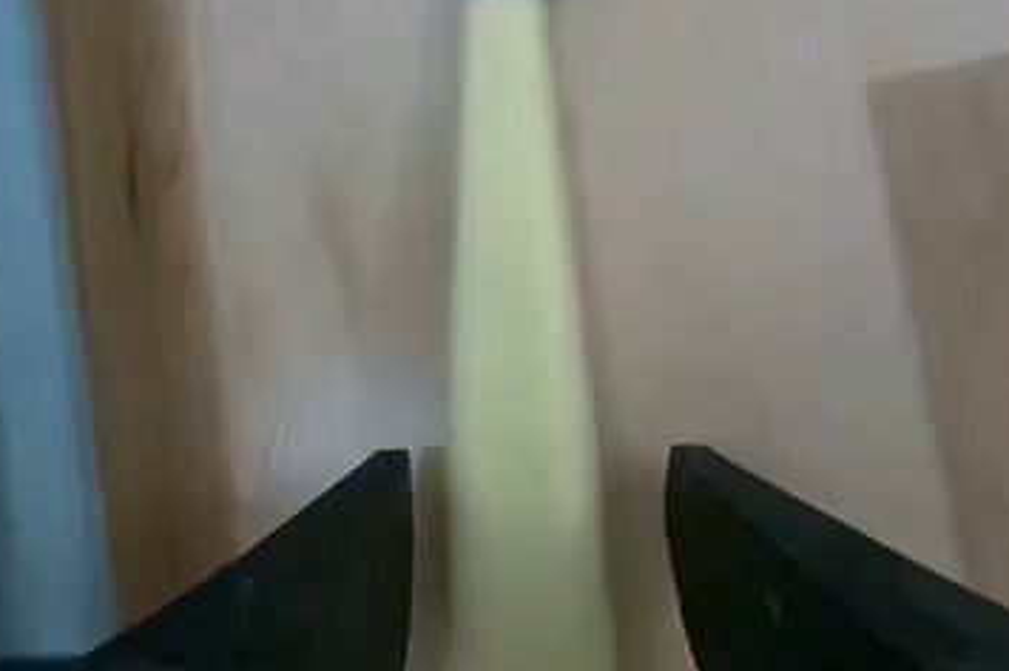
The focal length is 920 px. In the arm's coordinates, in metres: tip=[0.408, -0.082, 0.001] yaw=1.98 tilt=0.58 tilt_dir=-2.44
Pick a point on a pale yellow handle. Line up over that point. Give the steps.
Pale yellow handle: pixel (524, 297)
Where the gripper would land: (549, 491)
Error right in the image ≈ -0.002 m
Error up in the image ≈ 0.024 m
Image right, in the arm's axes = (cos(yaw), sin(yaw)) = (cos(1.98), sin(1.98)) = (-0.398, 0.917)
Image up, in the arm's axes = (-sin(yaw), cos(yaw)) = (-0.917, -0.398)
Move = error right × image right + error up × image up = -0.002 × (-0.398, 0.917) + 0.024 × (-0.917, -0.398) = (-0.021, -0.011) m
Target = tip + move = (0.408, -0.082) + (-0.021, -0.011) = (0.387, -0.093) m
Distance to move = √((-0.021)² + (-0.011)²) = 0.024 m
Lined up to begin with (within 0.02 m)? 0.024 ≥ 0.02, so no
